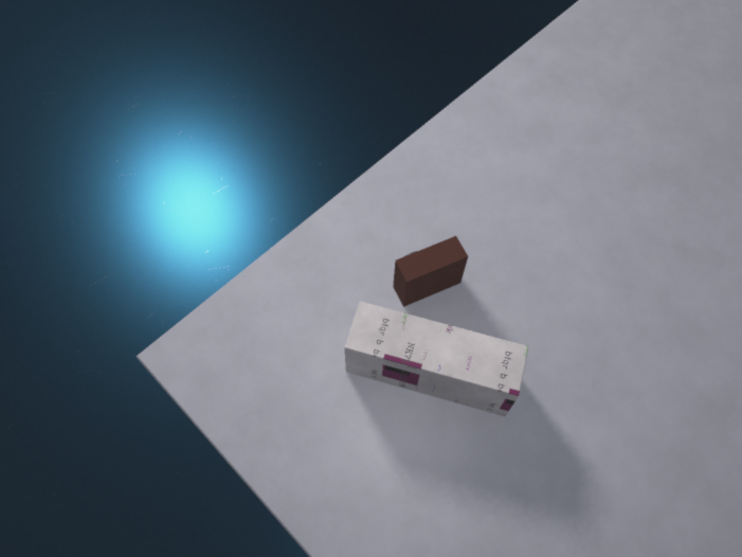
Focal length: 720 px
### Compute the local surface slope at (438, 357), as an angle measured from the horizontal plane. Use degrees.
0

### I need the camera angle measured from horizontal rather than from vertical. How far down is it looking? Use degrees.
64

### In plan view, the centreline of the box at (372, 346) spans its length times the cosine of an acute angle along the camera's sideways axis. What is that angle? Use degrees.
16

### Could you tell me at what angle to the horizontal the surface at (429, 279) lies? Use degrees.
90

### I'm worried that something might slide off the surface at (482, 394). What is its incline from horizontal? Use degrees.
90

